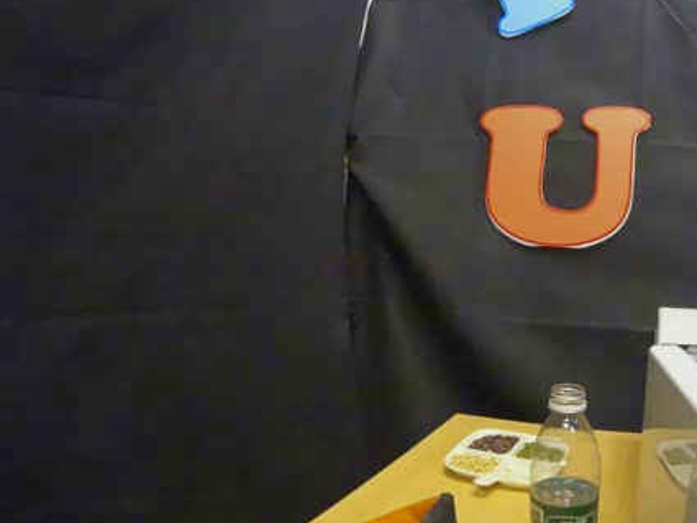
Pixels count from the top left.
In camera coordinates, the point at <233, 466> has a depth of 80.8 cm.
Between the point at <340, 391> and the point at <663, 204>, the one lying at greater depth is the point at <340, 391>.
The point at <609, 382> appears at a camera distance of 76.3 cm.
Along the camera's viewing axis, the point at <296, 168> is 87.9 cm out.
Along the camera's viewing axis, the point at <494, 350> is 86.3 cm out.
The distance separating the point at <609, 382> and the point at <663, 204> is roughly 35.9 cm.
